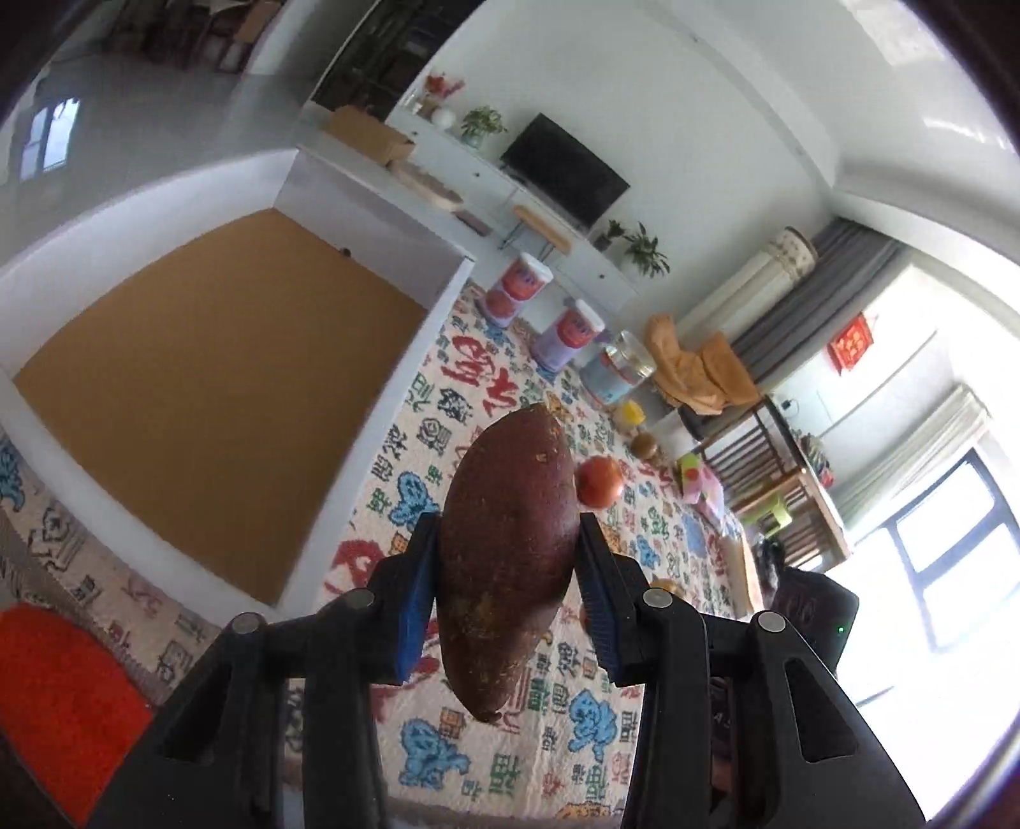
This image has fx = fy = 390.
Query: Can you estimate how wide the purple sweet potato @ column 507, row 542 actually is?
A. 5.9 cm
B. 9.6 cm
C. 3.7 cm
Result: C
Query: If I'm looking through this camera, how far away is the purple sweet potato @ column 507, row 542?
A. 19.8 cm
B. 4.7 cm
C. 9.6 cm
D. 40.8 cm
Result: C
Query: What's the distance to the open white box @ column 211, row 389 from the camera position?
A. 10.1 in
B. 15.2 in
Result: A
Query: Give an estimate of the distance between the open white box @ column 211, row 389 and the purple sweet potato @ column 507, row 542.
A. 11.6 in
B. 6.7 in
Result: A
